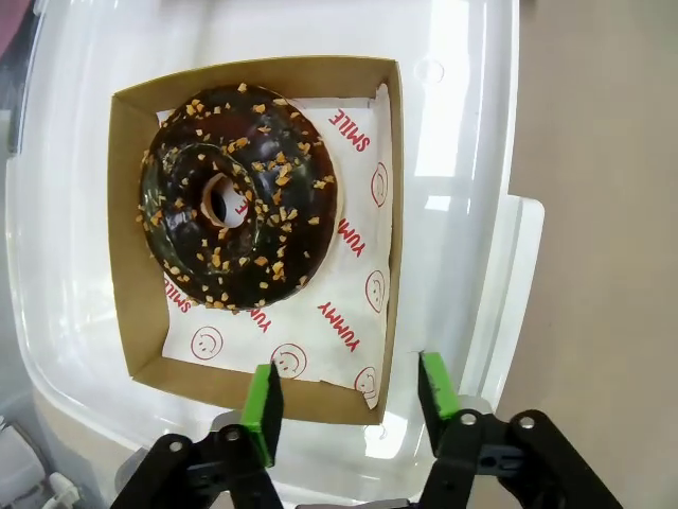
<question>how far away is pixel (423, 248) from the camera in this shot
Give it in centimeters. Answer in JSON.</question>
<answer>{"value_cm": 15.8}</answer>
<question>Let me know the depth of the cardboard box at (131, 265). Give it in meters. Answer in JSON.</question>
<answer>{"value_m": 0.167}</answer>
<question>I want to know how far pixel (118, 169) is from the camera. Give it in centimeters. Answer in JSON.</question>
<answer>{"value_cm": 15.2}</answer>
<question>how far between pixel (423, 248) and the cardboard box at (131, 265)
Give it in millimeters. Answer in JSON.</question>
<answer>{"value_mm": 136}</answer>
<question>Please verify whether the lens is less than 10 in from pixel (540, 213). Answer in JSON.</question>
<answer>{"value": true}</answer>
